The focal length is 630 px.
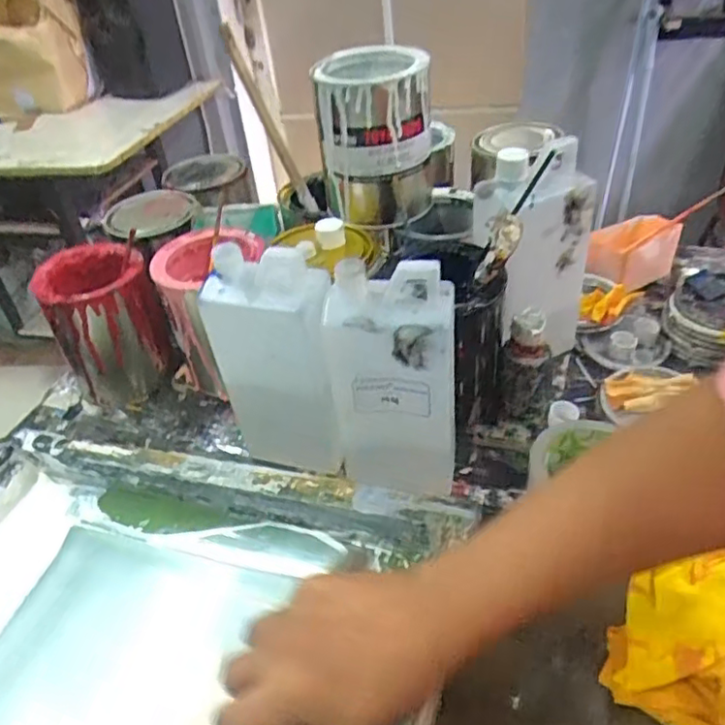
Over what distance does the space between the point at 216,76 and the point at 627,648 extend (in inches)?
74.56

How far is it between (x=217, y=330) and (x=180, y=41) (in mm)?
1638

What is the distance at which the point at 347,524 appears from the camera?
0.50 m

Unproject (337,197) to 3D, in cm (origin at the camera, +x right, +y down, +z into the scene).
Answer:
(-2.4, -16.0, 61.3)

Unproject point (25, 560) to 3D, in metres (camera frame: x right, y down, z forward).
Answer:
(-0.290, 0.171, 0.546)

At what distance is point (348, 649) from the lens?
0.34 meters

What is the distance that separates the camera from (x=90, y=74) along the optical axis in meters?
1.83

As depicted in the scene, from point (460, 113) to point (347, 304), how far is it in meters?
1.96

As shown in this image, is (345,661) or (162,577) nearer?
(345,661)

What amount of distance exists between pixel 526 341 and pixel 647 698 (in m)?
0.28

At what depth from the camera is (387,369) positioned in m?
0.47

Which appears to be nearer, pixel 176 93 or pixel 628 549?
pixel 628 549

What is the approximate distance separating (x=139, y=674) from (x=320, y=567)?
0.486 ft

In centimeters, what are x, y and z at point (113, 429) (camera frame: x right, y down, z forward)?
(-26.1, 7.1, 66.5)

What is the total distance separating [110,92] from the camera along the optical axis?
6.126 feet

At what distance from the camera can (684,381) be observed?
616 millimetres

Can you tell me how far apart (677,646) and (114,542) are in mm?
436

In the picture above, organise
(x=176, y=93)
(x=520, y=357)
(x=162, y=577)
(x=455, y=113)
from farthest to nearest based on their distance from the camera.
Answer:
(x=455, y=113) > (x=176, y=93) > (x=520, y=357) > (x=162, y=577)

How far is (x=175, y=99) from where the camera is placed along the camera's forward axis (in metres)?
1.88

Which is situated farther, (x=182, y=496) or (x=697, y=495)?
(x=182, y=496)

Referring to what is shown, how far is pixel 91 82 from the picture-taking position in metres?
1.85

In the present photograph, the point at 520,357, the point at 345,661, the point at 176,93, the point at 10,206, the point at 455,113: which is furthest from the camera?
the point at 455,113

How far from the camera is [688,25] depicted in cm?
161.1
